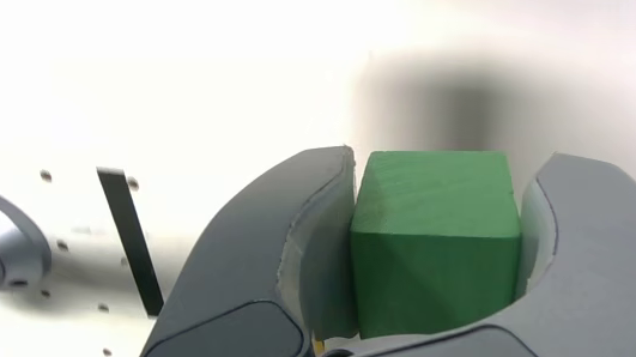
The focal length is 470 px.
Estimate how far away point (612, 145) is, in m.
0.253
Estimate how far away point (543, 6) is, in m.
0.219
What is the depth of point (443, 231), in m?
0.100
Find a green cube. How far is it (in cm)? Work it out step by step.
Position in the image: (436, 224)
Edges: (351, 245), (519, 242)
Size in the image = sqrt((519 - 351)^2 + (245 - 242)^2) = 168 px
True size: about 3.6 cm
Depth = focal length * true size / size in the image = 470 * 3.6 / 168 = 10.1 cm
